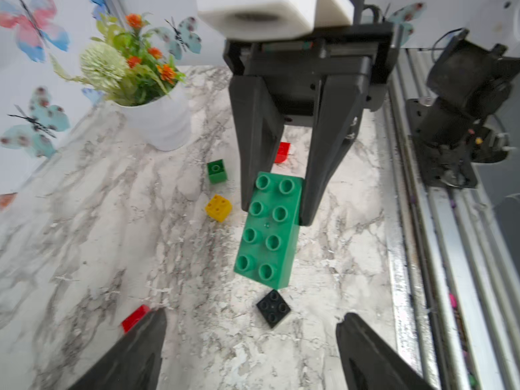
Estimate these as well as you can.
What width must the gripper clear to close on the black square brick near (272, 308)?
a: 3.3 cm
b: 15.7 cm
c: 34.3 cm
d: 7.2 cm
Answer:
a
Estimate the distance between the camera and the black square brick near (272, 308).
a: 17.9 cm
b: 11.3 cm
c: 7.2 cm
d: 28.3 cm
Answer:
d
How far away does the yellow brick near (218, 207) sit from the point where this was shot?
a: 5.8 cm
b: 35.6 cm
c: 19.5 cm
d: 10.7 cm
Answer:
b
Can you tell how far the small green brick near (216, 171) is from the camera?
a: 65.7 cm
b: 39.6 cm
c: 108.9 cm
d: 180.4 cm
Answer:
b
